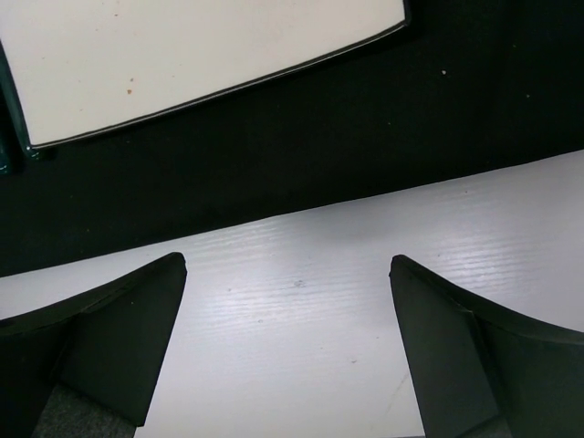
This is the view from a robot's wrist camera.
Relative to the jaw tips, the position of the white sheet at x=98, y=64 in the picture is higher.
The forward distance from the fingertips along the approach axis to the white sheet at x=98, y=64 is 4.1 inches.
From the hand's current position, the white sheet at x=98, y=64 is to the left.
